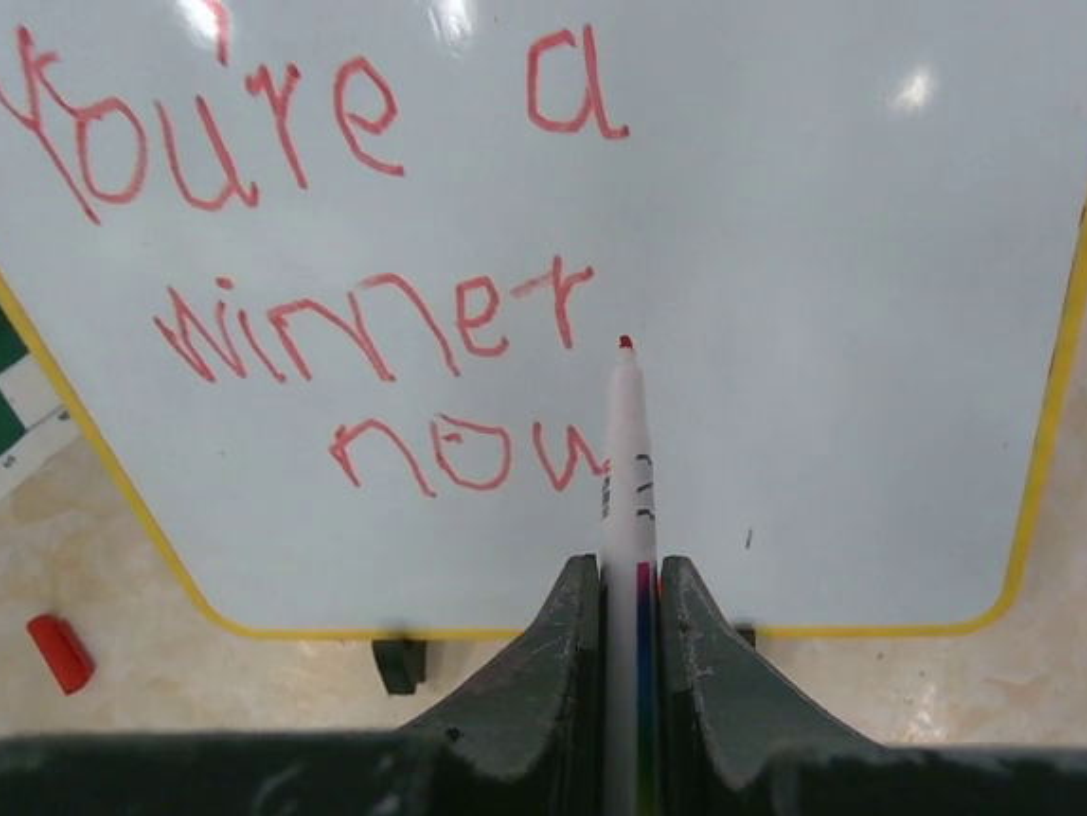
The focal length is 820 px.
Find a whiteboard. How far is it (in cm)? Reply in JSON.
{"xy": [769, 184], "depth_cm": 22.8}
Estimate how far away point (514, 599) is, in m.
0.341
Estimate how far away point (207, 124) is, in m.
0.230
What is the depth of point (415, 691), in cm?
36.2
